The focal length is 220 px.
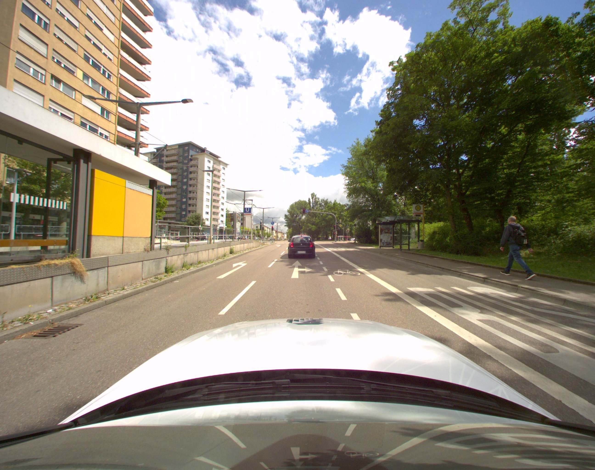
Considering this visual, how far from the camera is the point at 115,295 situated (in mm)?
5262

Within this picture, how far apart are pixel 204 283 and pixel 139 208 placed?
9.69ft

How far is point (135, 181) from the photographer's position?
761 centimetres

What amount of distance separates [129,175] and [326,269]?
25.2 feet

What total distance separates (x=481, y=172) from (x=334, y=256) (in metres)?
11.0

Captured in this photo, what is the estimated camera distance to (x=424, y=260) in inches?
438

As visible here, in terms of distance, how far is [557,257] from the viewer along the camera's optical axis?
10280 millimetres

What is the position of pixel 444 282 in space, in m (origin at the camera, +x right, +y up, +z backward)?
(4.35, -1.46, -6.76)

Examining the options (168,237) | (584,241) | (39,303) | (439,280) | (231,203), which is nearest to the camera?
(39,303)

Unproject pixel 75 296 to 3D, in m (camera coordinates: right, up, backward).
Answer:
(-4.85, -1.33, -4.77)

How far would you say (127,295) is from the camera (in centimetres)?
548

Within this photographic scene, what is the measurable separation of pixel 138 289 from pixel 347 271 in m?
6.77

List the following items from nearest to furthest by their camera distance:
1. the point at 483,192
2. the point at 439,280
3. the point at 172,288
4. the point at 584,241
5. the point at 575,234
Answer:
1. the point at 172,288
2. the point at 439,280
3. the point at 584,241
4. the point at 575,234
5. the point at 483,192

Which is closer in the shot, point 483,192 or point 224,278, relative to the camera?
point 224,278

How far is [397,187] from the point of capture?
1736 centimetres

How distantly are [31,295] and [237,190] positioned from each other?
38.8 m

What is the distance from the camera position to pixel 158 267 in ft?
24.6

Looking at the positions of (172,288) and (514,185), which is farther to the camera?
(514,185)

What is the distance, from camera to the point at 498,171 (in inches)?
641

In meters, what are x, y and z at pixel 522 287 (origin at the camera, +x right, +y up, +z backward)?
(5.54, -1.33, -5.58)

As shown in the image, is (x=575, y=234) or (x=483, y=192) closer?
(x=575, y=234)

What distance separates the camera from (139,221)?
6720mm

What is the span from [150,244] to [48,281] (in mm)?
2884
